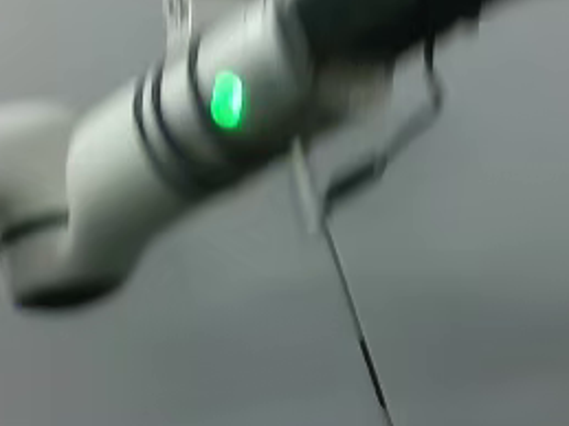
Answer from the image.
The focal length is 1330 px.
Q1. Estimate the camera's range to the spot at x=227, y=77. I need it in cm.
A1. 46.4

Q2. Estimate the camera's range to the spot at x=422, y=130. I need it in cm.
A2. 75.3

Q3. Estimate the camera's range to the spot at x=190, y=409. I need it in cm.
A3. 73.5

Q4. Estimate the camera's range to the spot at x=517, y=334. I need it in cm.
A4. 75.9

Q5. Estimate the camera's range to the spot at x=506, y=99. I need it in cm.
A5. 76.2

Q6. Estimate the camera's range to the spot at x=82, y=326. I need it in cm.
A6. 72.7

